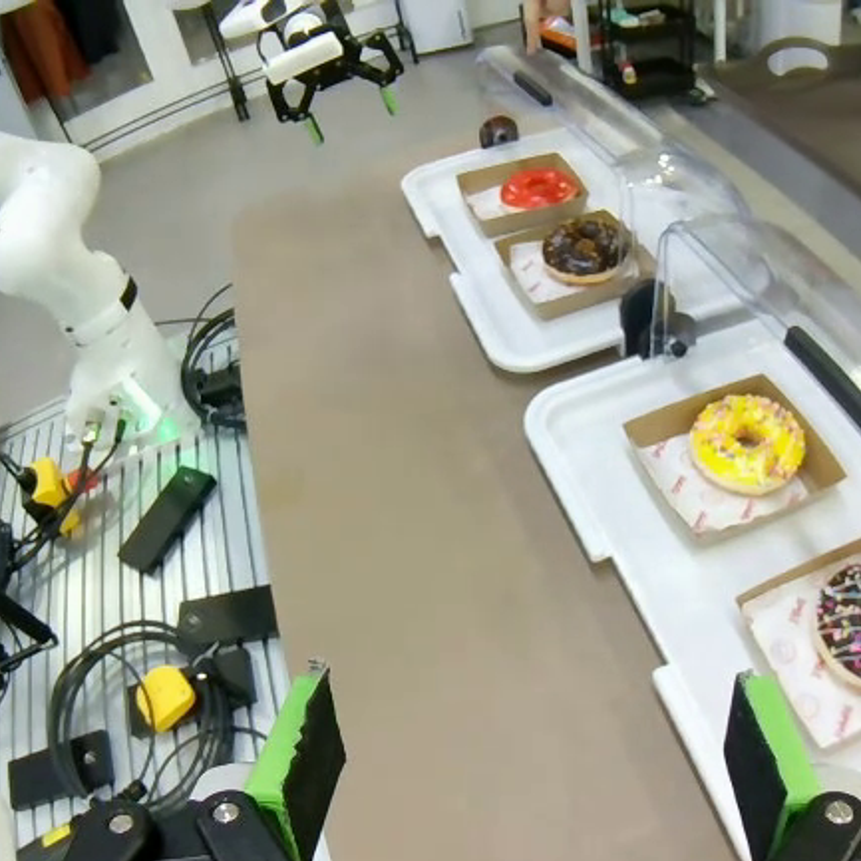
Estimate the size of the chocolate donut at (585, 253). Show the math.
Physical span: about 8.9 cm
Edge pixels: (543, 250), (625, 250)
Span in the image = 625 - 543 = 82 px
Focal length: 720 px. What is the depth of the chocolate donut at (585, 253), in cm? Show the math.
Distance from the camera = focal length * physical span / span in the image = 720 * 8.9 / 82 = 78.1 cm
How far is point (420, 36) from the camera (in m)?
3.47
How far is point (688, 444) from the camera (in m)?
0.60
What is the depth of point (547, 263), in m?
0.75
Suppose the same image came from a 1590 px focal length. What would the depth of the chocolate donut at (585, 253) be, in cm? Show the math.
Distance from the camera = focal length * physical span / span in the image = 1590 * 8.9 / 82 = 172.6 cm
